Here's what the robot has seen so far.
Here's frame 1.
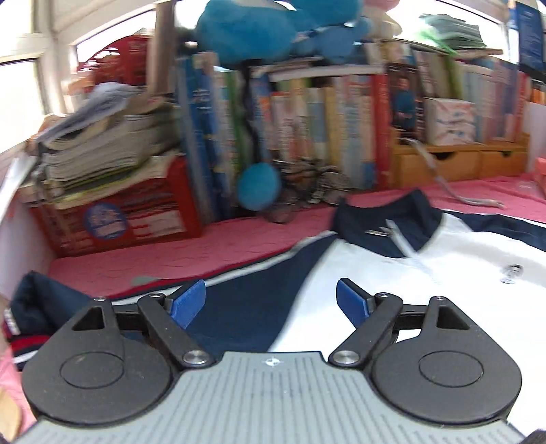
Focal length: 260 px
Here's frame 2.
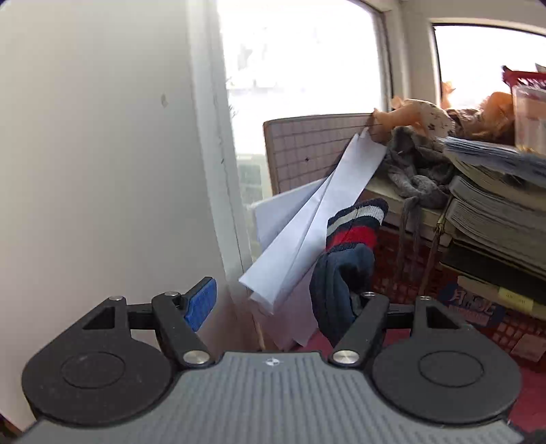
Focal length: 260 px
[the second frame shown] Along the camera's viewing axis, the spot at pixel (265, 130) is 25.8 centimetres out.
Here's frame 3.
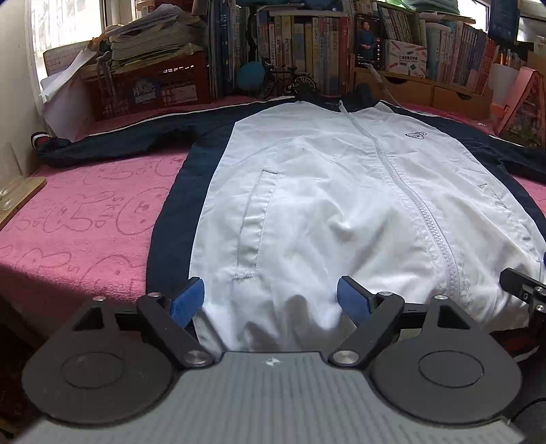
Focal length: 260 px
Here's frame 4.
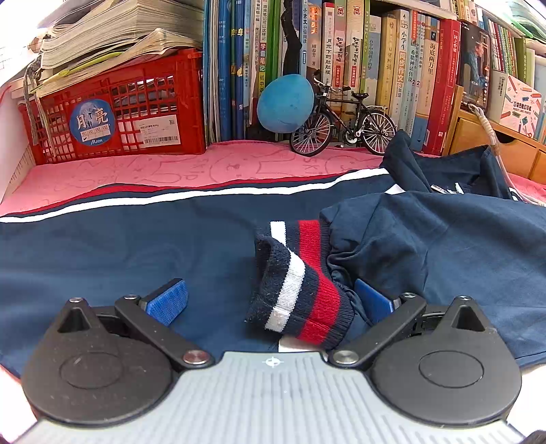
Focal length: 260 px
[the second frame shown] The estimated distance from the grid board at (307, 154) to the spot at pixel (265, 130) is 6.3 centimetres.
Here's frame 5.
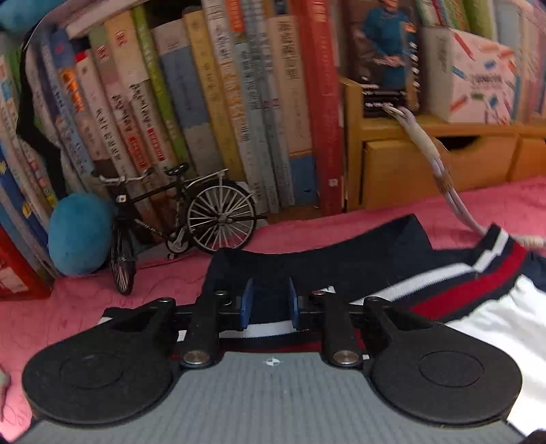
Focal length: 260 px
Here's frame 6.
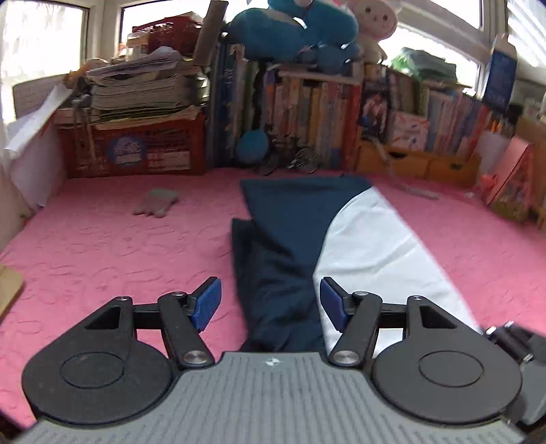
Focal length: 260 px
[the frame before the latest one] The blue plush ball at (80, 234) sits 17.1 centimetres from the camera.
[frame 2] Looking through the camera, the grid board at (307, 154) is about 29.5 centimetres away.
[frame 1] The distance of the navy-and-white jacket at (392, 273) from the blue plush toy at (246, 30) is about 39.7 centimetres.
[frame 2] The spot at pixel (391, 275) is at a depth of 33.5 centimetres.
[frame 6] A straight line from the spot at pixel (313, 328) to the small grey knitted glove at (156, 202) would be 34.1 centimetres long.
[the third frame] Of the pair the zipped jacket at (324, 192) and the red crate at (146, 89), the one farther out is the red crate.
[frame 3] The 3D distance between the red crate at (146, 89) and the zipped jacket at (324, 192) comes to 60.8 centimetres.
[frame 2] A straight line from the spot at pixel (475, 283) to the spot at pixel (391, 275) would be 15.5 centimetres long.
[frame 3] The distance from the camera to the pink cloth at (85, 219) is 23.0 centimetres.
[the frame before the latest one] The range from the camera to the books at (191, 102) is 20.2 centimetres.
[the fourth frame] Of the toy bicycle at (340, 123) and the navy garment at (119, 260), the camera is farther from the toy bicycle.
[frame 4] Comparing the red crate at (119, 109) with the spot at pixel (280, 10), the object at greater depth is the red crate at (119, 109).
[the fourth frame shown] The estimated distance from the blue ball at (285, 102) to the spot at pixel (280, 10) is 13.1 centimetres.
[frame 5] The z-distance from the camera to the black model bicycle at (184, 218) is 21.2 centimetres.
